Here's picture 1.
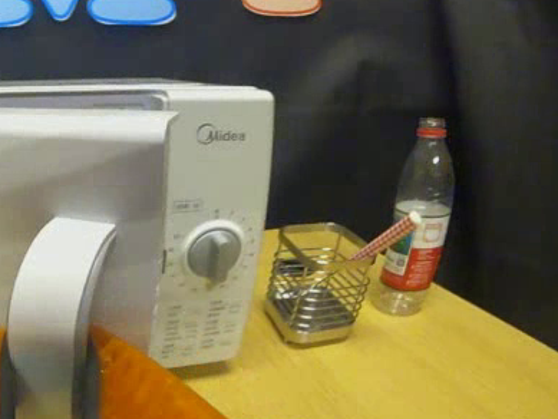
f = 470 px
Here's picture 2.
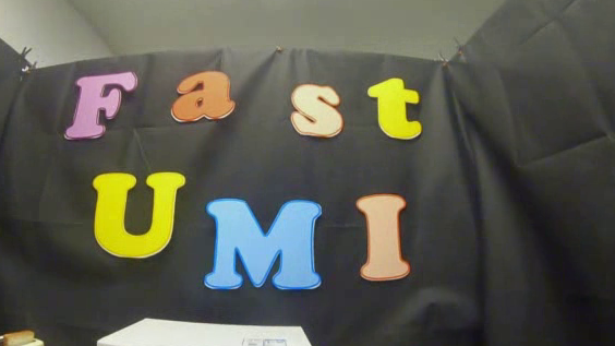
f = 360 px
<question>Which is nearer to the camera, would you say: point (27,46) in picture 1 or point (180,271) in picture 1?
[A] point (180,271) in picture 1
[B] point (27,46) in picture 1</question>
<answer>A</answer>
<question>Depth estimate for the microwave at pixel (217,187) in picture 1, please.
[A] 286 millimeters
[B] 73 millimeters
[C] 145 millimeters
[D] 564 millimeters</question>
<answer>A</answer>
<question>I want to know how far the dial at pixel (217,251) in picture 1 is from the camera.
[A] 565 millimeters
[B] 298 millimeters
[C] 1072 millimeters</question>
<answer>B</answer>
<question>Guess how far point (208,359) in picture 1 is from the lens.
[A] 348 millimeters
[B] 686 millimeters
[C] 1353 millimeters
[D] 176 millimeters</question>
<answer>A</answer>
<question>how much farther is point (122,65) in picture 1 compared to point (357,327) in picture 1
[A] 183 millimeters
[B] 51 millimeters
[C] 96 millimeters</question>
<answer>A</answer>
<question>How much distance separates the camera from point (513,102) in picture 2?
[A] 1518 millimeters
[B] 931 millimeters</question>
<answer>B</answer>
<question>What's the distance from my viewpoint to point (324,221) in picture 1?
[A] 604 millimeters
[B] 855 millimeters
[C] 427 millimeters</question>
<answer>B</answer>
